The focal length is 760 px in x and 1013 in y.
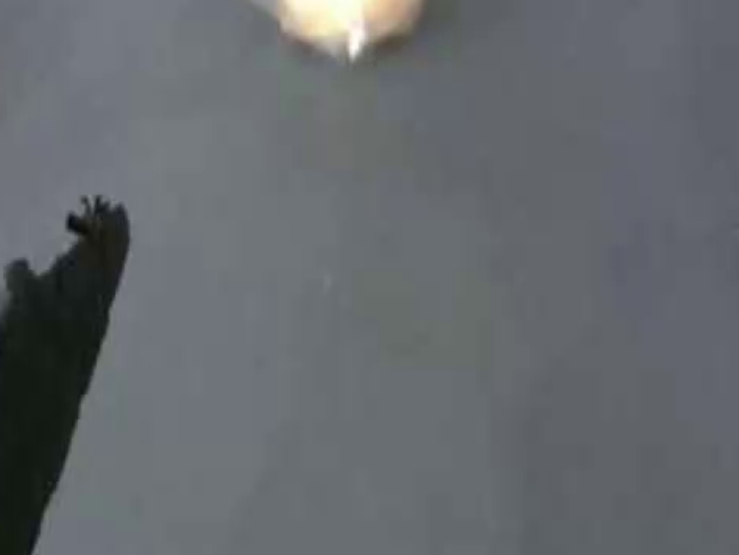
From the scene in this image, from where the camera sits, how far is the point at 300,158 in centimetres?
32.7

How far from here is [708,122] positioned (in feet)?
0.978

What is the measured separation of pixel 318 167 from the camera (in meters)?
0.321

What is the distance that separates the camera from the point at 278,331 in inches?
10.26

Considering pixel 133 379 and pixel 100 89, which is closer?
pixel 133 379

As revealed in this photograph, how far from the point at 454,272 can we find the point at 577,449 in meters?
0.069

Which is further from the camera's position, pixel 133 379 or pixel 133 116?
pixel 133 116

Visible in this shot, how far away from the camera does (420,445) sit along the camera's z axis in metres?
0.221

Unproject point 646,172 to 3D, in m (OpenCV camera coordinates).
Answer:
(0.104, -0.030, 0.283)

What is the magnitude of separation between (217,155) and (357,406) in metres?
0.140

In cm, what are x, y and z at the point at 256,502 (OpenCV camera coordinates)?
(-3.2, 4.8, 21.9)

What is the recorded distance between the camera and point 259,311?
26.9 centimetres

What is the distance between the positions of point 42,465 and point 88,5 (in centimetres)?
39.1

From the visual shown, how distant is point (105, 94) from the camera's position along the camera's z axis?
38.0 centimetres

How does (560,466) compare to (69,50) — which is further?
(69,50)

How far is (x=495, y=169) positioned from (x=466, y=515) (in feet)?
0.407

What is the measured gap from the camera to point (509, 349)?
238mm

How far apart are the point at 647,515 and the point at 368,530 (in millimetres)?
73

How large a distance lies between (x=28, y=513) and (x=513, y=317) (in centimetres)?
17.7

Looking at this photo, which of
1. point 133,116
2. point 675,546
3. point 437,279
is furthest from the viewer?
point 133,116

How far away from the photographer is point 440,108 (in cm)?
33.5

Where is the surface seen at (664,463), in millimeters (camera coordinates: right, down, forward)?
(81, 38, 208)

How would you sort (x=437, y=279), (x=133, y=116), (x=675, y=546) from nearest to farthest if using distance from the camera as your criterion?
(x=675, y=546) → (x=437, y=279) → (x=133, y=116)
